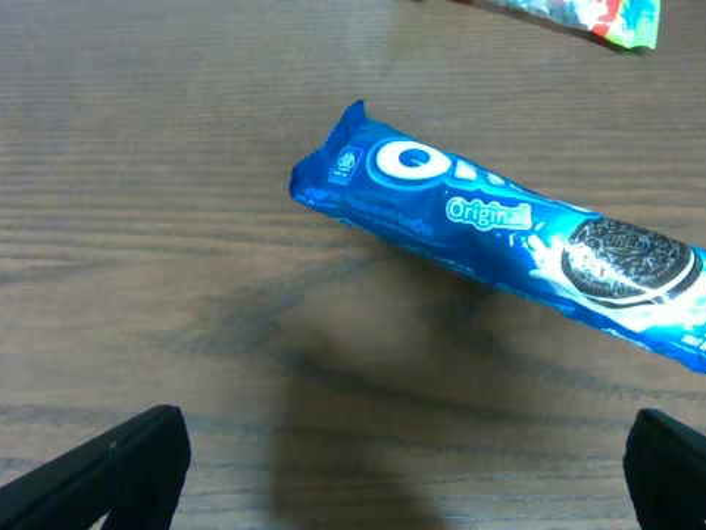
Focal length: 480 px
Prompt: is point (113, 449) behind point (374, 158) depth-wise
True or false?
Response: false

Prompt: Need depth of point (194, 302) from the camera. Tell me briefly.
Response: 218mm from the camera.

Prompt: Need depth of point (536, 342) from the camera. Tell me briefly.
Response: That's 193mm.

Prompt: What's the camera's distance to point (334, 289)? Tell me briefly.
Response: 212mm or so.

